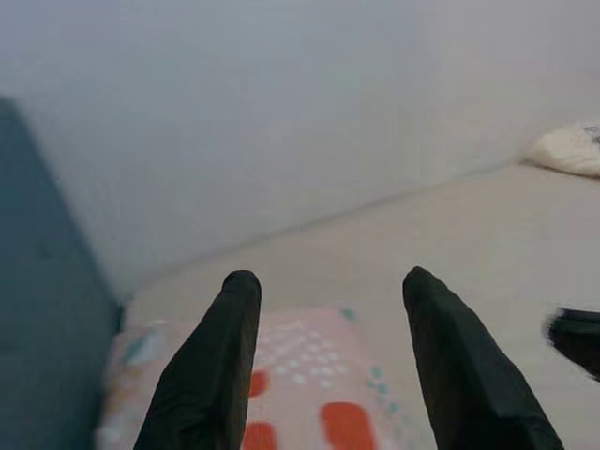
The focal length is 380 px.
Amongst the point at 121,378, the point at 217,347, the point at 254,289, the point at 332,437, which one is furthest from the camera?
the point at 121,378

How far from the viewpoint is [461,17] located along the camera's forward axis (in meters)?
0.930

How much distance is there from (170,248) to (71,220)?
21.1cm

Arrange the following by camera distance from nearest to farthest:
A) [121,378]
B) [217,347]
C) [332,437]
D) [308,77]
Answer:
1. [217,347]
2. [332,437]
3. [121,378]
4. [308,77]

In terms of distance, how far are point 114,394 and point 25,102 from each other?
0.541 meters

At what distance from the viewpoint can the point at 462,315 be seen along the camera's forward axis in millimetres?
81

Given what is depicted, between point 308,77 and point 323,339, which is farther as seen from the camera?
point 308,77

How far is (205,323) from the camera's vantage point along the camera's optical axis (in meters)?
0.078

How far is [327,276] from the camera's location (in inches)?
31.92

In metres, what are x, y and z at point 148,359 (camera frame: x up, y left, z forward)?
(-0.166, 0.186, 0.462)

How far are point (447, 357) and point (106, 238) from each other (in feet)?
2.848

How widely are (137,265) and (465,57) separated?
3.159 feet

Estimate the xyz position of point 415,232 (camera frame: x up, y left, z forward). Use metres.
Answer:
(-0.023, -0.272, 0.907)

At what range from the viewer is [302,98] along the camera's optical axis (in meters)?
0.864

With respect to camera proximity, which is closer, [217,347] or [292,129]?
[217,347]

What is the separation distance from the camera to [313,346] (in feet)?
1.605

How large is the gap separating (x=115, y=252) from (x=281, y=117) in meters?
0.474

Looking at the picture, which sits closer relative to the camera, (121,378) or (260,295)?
(260,295)

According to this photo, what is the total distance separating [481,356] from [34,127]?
826 mm

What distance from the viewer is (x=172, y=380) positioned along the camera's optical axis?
0.064 meters

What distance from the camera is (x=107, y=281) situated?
82.8cm

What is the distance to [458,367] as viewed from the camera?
0.229 feet

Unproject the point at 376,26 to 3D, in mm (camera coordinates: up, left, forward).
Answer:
(449, -171, 863)
